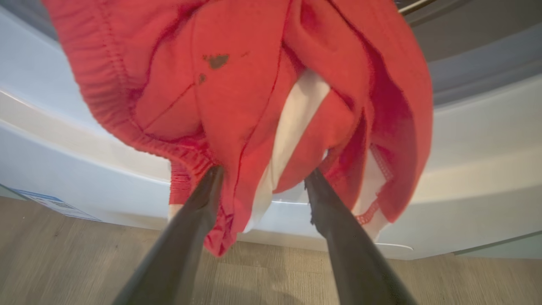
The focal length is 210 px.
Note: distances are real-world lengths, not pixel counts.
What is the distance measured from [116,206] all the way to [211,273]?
19.9cm

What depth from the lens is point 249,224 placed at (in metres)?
0.116

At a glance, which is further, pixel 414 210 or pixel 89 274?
pixel 89 274

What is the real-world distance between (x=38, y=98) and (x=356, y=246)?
19.3 centimetres

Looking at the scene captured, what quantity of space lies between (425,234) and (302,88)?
0.757 ft

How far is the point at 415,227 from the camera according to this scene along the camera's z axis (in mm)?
198

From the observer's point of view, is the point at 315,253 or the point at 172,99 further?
the point at 315,253

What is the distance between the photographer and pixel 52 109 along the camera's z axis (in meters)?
0.131

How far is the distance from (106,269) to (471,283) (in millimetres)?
672

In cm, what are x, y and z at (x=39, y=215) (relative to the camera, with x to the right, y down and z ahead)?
(-40.8, 12.0, 34.5)

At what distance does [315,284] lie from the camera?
35.4 cm

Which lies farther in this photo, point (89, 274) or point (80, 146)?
point (89, 274)

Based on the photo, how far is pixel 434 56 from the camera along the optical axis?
0.086 m

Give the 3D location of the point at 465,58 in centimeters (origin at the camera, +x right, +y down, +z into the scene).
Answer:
(8.1, -3.7, 8.1)

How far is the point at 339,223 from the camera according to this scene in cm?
7.3

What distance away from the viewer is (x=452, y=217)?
0.552ft

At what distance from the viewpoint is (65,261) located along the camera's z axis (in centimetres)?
32.6

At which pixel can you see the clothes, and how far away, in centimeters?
(254, 85), 8.0 centimeters
